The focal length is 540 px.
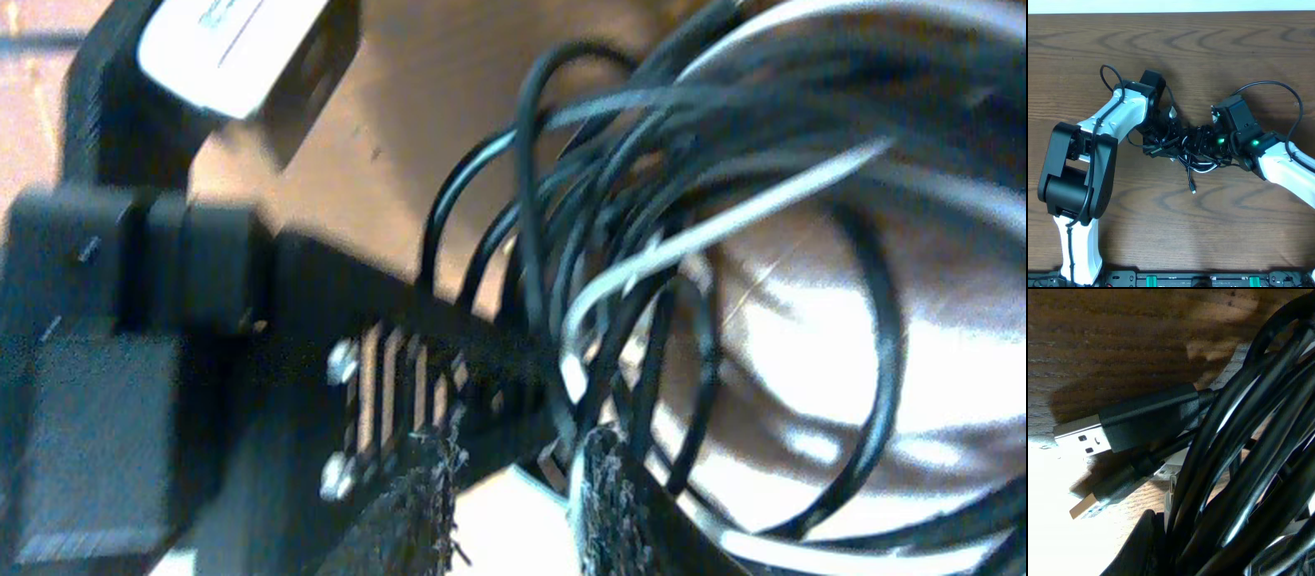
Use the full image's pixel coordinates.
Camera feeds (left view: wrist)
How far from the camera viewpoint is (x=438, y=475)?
3.40 inches

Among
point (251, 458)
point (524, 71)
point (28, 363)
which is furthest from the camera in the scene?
point (524, 71)

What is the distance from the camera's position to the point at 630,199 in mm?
117

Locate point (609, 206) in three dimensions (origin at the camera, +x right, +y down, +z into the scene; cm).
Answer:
(2.1, -1.8, 11.8)

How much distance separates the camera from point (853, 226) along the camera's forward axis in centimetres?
10.7

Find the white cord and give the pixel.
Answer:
(697, 238)

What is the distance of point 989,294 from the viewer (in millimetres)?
96

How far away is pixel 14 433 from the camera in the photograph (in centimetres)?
6.1

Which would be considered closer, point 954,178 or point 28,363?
point 28,363

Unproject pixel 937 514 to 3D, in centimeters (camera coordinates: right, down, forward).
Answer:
(8.7, 4.6, 11.1)

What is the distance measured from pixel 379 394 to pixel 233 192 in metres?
0.26

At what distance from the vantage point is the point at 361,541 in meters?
0.06

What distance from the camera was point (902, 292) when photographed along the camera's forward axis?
0.343ft

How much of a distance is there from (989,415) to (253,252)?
0.13m

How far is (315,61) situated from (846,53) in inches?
4.09

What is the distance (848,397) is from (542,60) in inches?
4.24

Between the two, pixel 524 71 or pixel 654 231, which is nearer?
pixel 654 231

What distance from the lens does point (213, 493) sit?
0.270 ft
